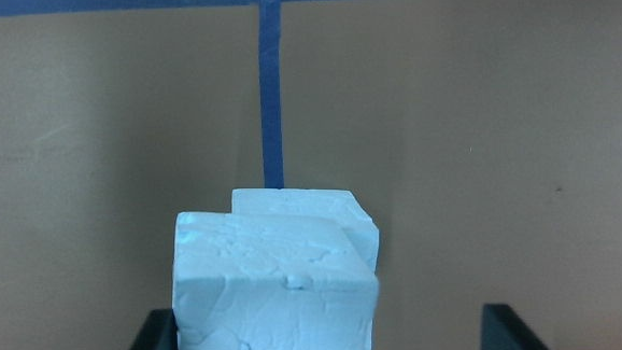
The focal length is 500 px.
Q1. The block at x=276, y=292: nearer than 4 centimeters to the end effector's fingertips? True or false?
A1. true

